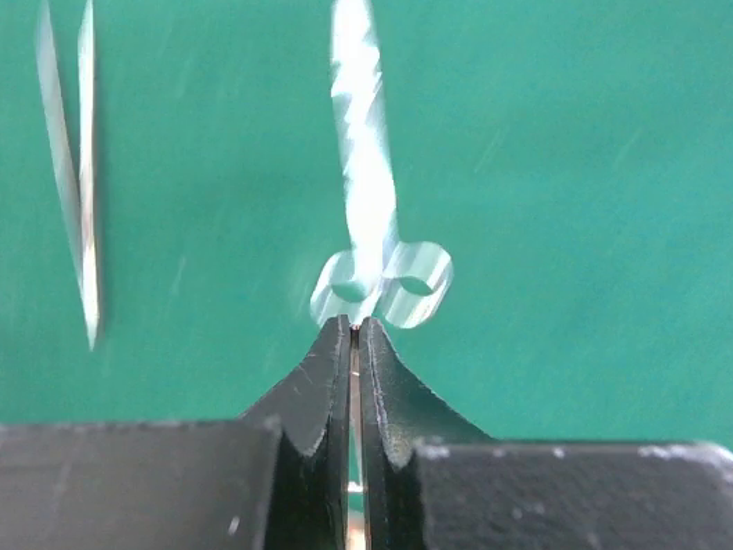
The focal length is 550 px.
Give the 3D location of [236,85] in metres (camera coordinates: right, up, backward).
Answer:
(-0.050, 0.073, -0.206)

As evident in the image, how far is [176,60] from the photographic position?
202 mm

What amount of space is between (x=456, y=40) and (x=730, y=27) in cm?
10.3

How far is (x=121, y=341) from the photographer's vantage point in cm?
24.6

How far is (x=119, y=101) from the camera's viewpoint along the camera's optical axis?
0.678 feet

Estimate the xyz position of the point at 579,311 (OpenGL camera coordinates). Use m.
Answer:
(0.096, -0.016, -0.246)

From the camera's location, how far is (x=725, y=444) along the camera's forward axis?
0.905 feet

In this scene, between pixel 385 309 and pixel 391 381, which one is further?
pixel 385 309

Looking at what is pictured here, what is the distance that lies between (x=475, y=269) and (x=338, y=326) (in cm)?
11.7

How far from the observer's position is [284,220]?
0.744ft

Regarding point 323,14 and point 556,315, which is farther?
point 556,315

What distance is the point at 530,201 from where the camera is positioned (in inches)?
8.92

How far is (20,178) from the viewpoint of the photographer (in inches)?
8.53

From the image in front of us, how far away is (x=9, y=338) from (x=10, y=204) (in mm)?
65

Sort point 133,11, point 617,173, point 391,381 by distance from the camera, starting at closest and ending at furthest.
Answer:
point 391,381, point 133,11, point 617,173

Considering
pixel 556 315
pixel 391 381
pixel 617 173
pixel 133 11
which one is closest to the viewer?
pixel 391 381

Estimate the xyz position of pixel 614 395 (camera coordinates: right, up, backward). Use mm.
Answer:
(120, -58, -264)

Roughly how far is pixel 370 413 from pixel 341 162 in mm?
150

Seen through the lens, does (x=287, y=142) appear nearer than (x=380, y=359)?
No

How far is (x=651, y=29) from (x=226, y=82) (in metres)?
0.162

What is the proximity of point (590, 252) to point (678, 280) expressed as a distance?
4.3 centimetres

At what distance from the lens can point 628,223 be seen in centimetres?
23.1

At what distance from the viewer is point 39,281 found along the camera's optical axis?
234 millimetres
